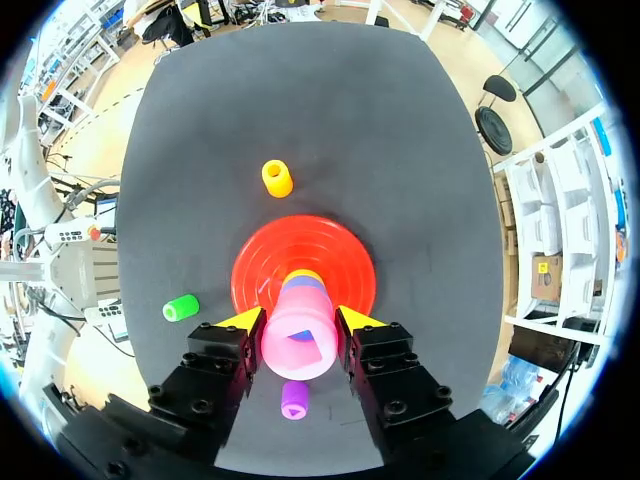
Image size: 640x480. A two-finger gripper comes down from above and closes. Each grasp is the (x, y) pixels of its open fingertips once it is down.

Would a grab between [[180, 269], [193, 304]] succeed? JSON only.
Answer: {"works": false, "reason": "slips"}

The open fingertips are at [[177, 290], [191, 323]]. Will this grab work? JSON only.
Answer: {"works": true}

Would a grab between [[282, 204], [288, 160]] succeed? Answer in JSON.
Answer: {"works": true}

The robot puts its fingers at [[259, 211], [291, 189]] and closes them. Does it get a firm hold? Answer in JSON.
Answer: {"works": false, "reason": "finger_hits_object"}

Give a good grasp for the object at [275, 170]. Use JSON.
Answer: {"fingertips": [[259, 190], [297, 173]]}

